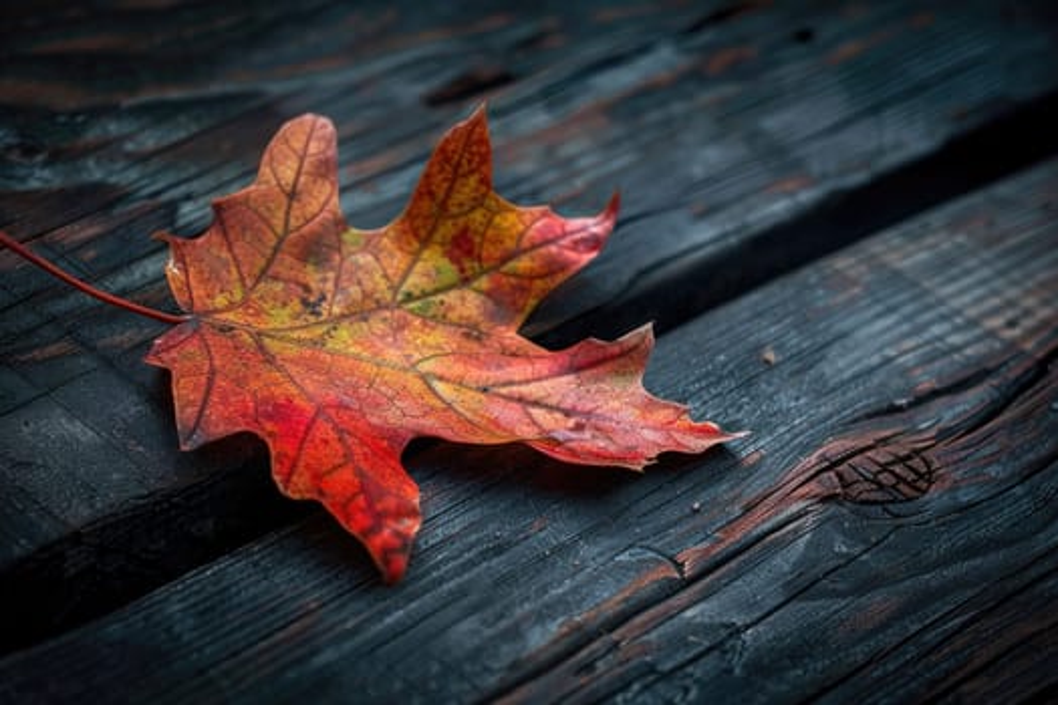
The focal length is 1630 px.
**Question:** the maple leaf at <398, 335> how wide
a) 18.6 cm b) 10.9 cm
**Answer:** b) 10.9 cm

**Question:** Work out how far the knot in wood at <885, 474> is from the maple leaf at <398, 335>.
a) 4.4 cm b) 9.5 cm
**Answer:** b) 9.5 cm

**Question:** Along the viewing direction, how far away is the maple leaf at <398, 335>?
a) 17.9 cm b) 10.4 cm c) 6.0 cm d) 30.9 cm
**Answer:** d) 30.9 cm

